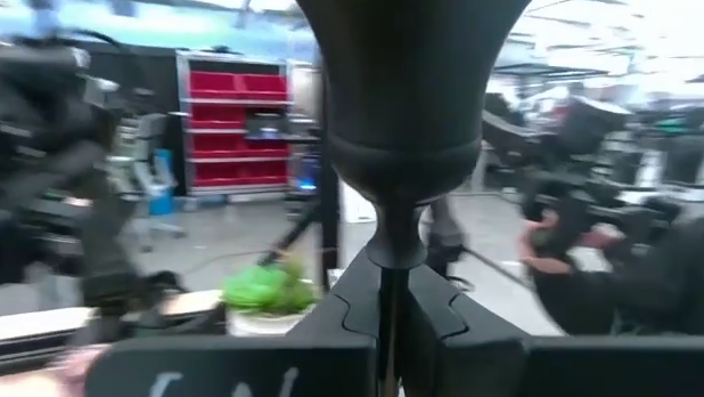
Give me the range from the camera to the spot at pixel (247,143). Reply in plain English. Depth: 425.9 centimeters.
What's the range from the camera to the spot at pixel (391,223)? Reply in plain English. About 7.9 centimeters.
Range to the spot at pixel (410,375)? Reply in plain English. Its depth is about 7.8 centimeters.
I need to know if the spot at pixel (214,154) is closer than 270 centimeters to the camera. No.
